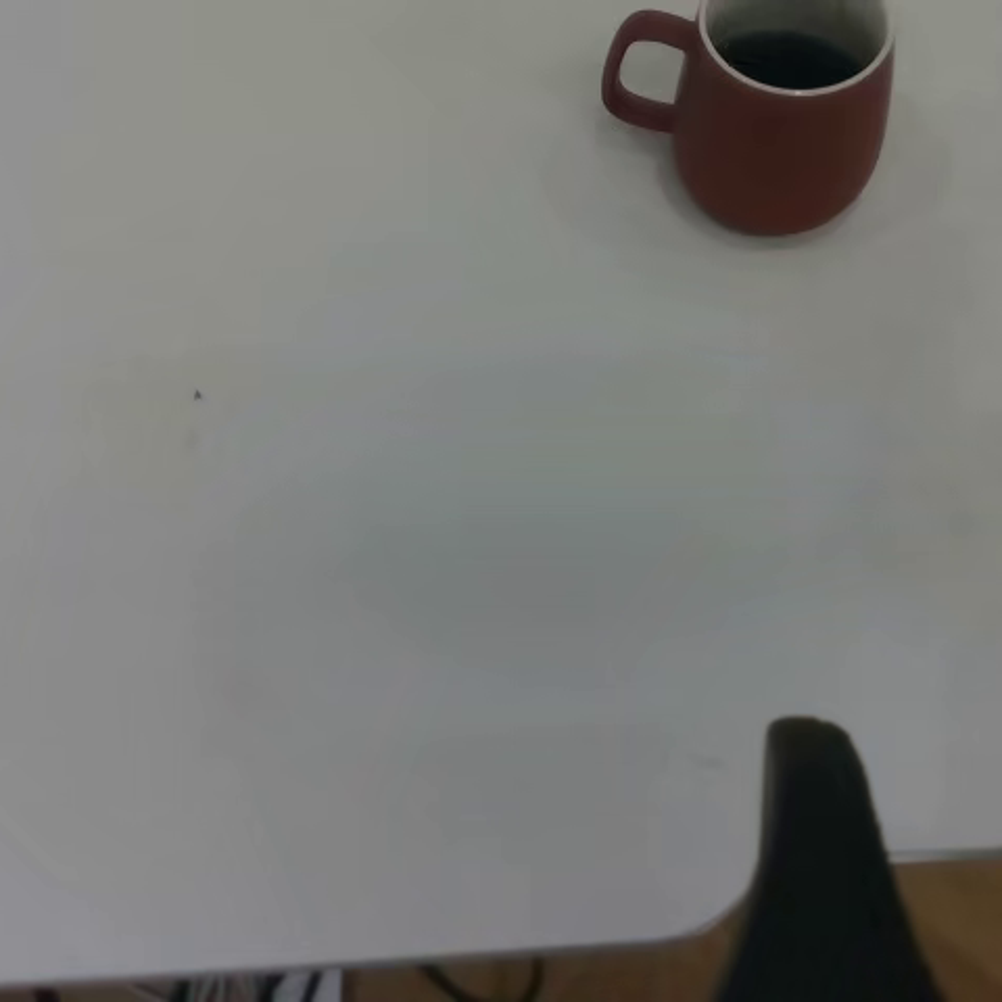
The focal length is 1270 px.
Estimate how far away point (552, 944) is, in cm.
45.5
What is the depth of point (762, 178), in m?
0.56
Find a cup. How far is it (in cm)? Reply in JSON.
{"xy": [773, 157], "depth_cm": 54.4}
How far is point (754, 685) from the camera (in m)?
0.50
